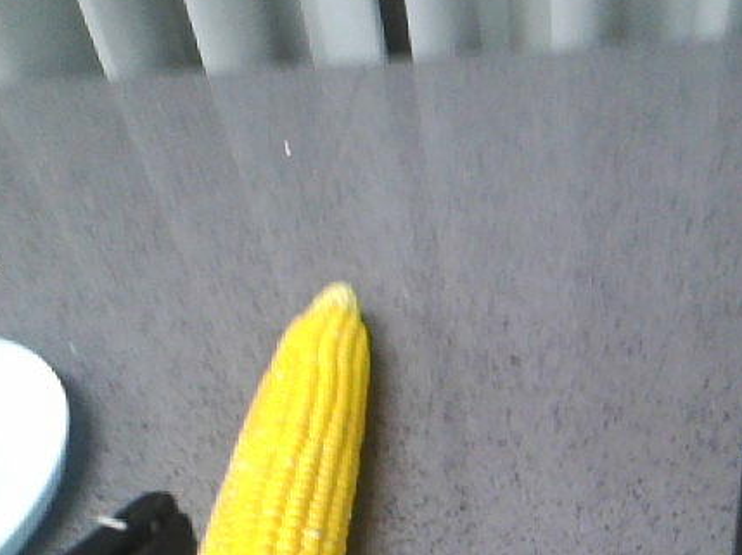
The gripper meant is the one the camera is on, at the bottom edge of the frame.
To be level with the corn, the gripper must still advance 15.2 cm.
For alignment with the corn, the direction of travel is left.
